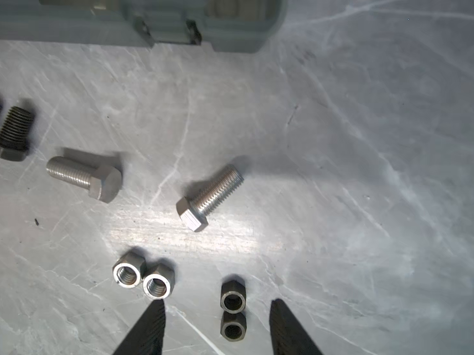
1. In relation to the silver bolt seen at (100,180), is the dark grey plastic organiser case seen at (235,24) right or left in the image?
right
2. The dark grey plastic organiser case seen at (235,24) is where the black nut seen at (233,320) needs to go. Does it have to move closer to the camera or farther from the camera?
closer
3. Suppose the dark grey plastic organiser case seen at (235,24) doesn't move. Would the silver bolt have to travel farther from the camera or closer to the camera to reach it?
closer
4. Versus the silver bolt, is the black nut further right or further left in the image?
right
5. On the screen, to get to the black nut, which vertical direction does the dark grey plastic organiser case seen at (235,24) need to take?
down
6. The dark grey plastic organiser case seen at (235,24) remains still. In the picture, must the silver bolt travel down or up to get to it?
up
